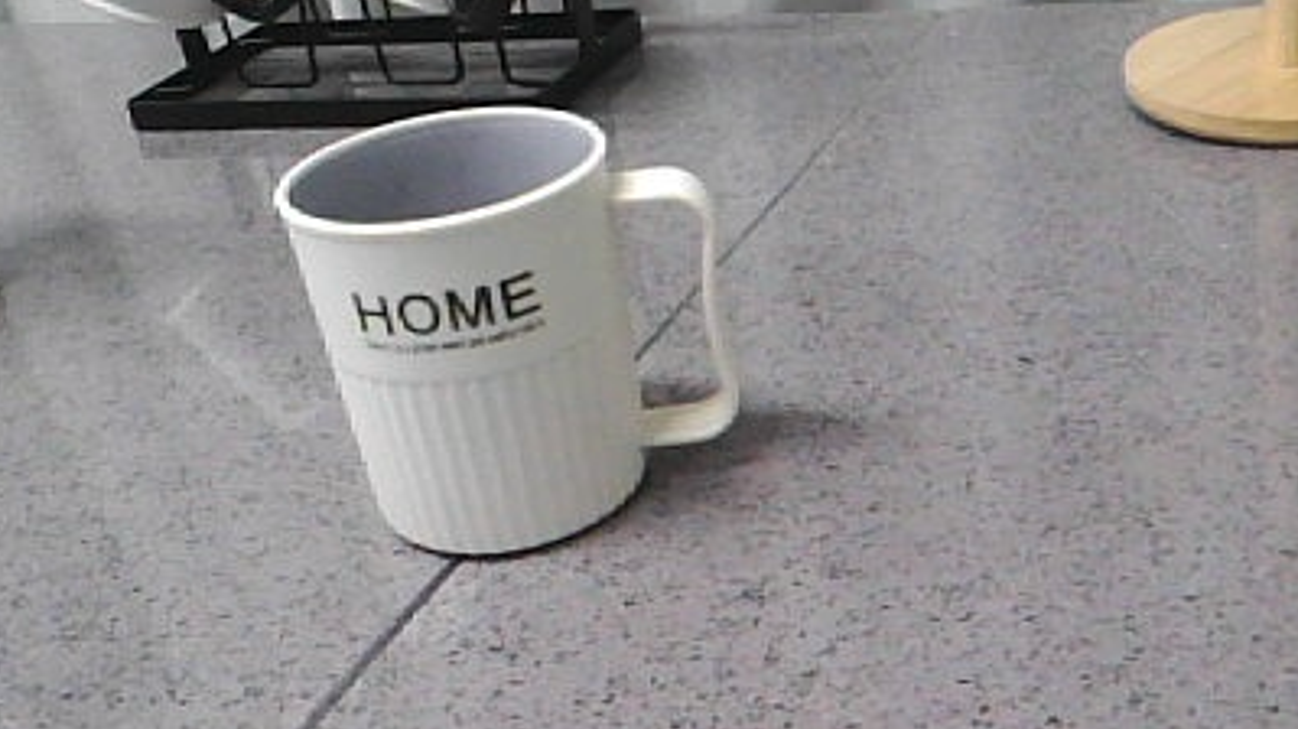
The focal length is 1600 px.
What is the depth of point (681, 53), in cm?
78.8
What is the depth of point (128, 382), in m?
0.543
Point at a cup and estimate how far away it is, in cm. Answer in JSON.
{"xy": [450, 235], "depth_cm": 37.2}
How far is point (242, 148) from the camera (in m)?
0.742
